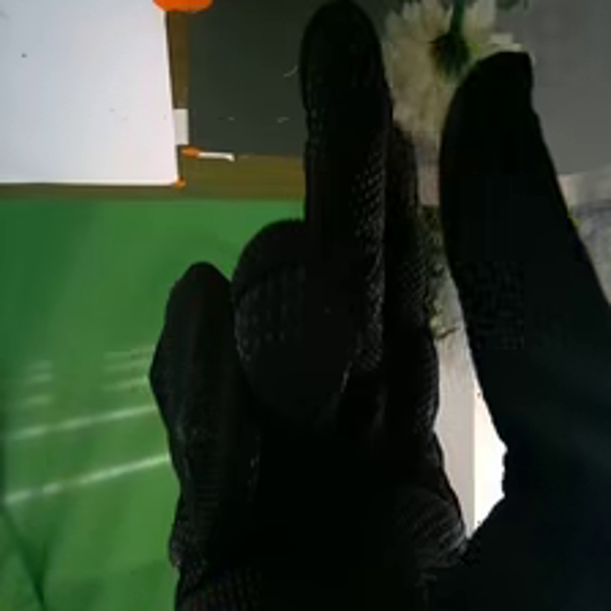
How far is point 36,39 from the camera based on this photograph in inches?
4.44

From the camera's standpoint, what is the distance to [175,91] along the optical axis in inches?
5.86

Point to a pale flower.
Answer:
(418,66)

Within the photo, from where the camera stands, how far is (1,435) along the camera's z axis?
890 mm

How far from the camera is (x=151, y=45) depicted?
0.121 meters

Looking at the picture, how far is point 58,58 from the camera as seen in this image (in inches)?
4.79

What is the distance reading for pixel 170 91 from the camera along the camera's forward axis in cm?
14.9
